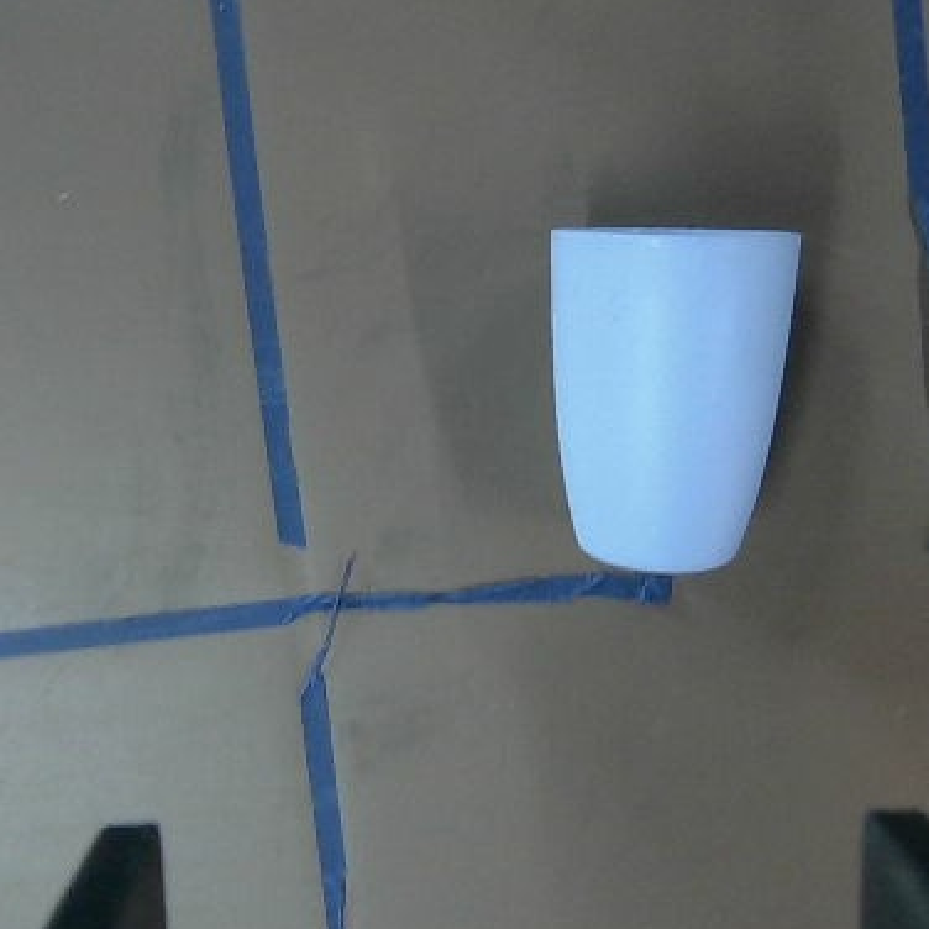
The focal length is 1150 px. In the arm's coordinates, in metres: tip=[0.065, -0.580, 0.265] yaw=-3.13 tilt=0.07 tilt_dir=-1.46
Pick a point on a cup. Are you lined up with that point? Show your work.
Cup: pixel (670, 317)
Spot straight below the gripper: (465, 567)
Offset right in the image ≈ 0.061 m
Offset up in the image ≈ 0.085 m
Image right, in the arm's axes = (cos(yaw), sin(yaw)) = (cos(-3.13), sin(-3.13)) = (-1.000, -0.012)
Image up, in the arm's axes = (-sin(yaw), cos(yaw)) = (0.012, -1.000)
Move = offset right * image right + offset up * image up = 0.061 * (-1.000, -0.012) + 0.085 * (0.012, -1.000) = (-0.060, -0.086) m
Goal = tip + move = (0.065, -0.580) + (-0.060, -0.086) = (0.005, -0.666) m
Distance to move = sqrt((-0.060)^2 + (-0.086)^2) = 0.105 m
Lined up (within 0.02 m)? 0.105 >= 0.02, so no
